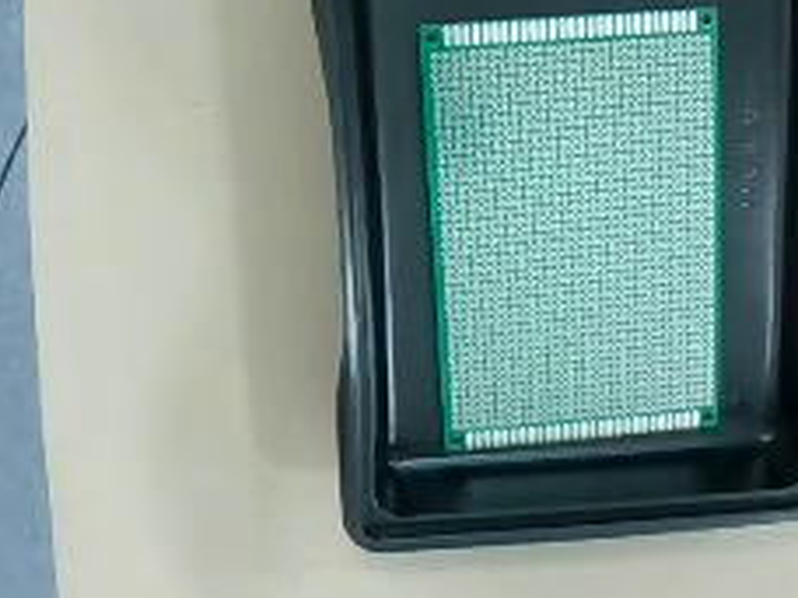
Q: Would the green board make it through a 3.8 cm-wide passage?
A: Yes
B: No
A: B
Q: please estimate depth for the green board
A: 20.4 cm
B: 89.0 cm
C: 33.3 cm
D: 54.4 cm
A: C
